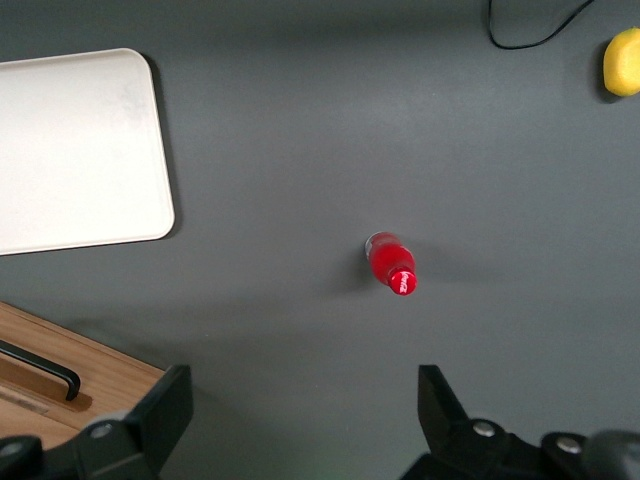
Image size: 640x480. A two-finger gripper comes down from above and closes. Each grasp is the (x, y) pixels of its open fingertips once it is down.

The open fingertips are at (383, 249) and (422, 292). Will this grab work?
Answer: Yes

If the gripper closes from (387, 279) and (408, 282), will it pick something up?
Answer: No

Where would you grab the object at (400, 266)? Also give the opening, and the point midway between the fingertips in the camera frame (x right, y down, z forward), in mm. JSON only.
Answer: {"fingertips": [[369, 258], [429, 285]], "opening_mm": 73, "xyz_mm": [83, 34, 423]}

